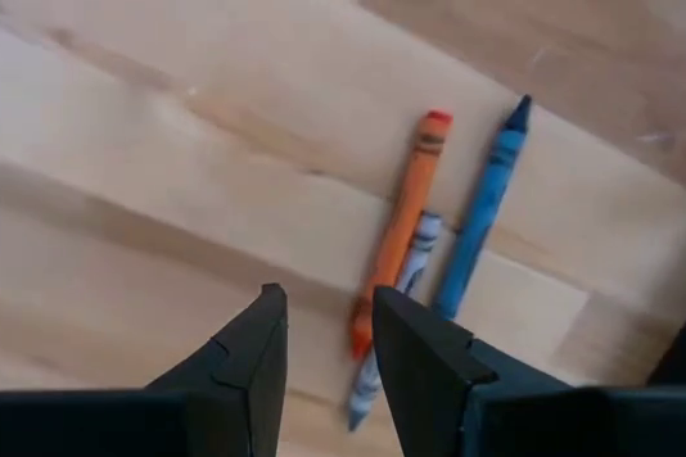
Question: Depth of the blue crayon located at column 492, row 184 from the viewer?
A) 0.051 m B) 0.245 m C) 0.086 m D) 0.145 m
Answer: D) 0.145 m

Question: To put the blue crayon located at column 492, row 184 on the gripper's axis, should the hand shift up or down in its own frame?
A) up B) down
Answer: A) up

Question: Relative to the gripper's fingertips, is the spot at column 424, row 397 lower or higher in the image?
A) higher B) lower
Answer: B) lower

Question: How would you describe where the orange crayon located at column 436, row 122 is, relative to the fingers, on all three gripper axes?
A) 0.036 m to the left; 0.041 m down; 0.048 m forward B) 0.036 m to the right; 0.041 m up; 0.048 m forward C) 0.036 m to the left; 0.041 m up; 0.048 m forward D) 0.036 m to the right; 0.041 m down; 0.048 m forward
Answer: B) 0.036 m to the right; 0.041 m up; 0.048 m forward

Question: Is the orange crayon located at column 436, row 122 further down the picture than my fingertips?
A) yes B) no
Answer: B) no

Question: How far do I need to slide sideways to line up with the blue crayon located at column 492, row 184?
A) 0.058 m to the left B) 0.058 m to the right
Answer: B) 0.058 m to the right

